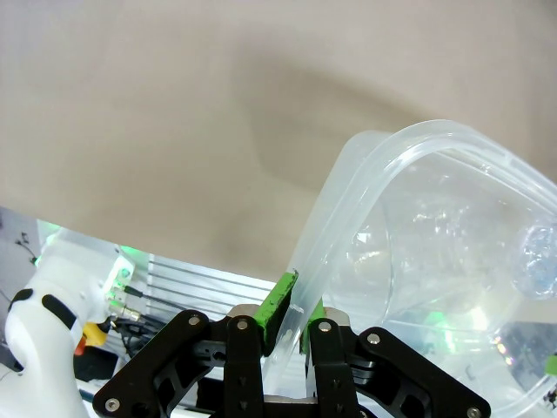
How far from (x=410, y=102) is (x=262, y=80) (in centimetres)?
15.7

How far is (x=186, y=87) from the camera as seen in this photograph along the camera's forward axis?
0.260 metres

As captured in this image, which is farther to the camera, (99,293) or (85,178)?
(99,293)

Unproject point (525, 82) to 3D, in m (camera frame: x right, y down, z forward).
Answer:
(0.326, -0.172, 0.284)

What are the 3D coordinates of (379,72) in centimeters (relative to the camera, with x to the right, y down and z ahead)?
(10.8, -14.4, 28.3)

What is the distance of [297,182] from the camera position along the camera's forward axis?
12.48 inches

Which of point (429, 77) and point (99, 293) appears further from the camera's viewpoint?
point (99, 293)

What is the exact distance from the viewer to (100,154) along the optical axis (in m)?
0.270

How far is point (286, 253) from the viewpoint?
1.150ft

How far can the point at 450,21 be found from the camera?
0.245 metres

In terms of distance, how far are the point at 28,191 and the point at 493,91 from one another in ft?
1.765

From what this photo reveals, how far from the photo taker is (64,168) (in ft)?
0.878

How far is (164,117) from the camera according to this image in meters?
0.268

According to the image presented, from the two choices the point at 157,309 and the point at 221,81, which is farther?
the point at 157,309

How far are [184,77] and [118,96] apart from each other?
63 millimetres

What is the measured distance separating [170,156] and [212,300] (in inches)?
14.19

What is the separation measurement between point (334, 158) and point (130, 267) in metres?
0.418

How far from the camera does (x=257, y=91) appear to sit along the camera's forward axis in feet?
0.896

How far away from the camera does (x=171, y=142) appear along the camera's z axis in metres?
0.279

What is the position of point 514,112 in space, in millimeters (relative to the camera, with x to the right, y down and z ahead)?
(309, -131, 300)

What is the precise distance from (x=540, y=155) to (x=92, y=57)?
572mm
